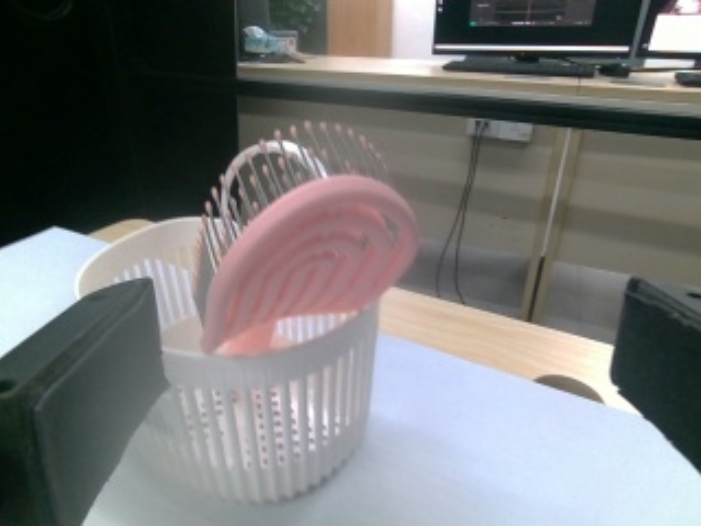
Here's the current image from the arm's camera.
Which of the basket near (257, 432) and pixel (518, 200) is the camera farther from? Pixel (518, 200).
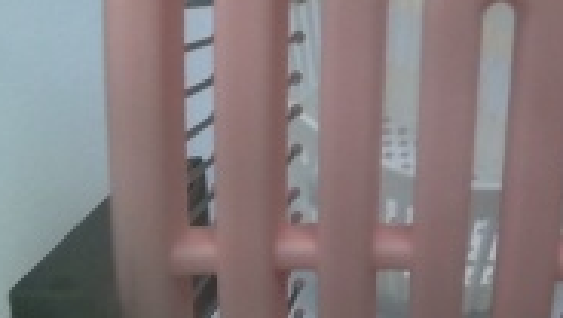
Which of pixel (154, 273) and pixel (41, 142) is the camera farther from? Pixel (41, 142).
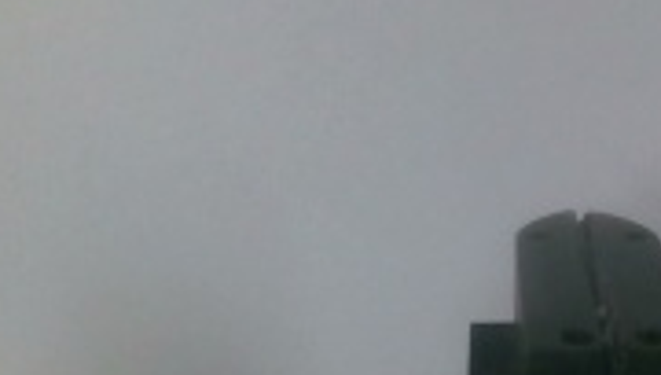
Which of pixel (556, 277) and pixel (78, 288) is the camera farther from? Pixel (78, 288).
